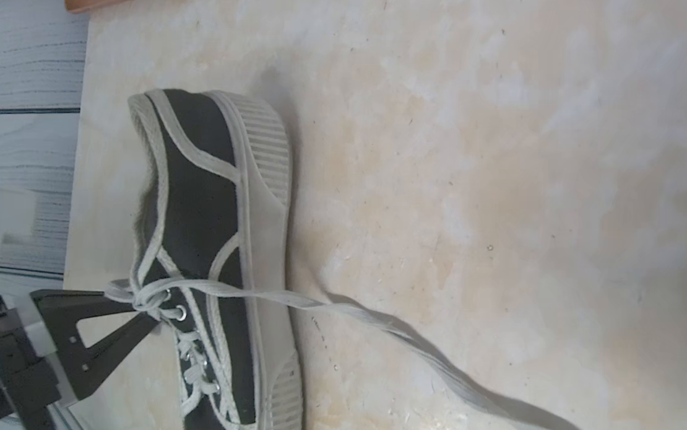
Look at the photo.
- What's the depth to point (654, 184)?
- 129 mm
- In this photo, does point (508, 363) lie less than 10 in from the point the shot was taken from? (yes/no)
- Yes
